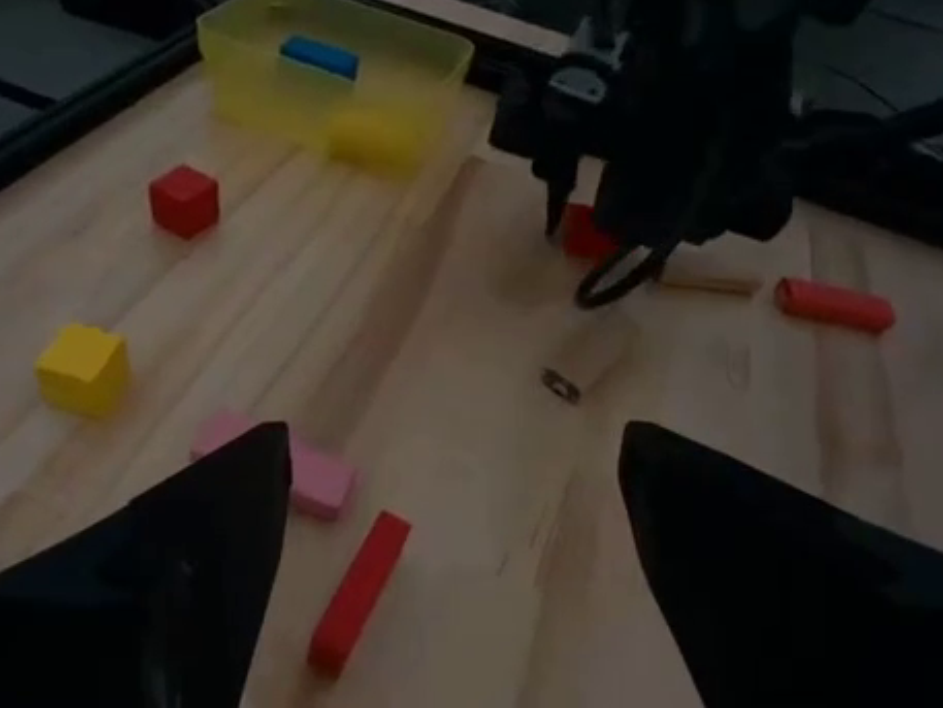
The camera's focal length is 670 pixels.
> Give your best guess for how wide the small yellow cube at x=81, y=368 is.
around 4.1 cm
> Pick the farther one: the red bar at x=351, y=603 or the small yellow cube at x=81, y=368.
the small yellow cube
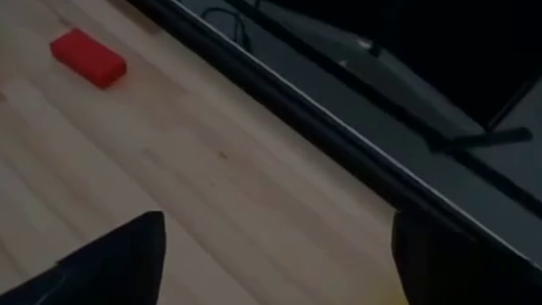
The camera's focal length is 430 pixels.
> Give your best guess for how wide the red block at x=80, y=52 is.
around 3.2 cm
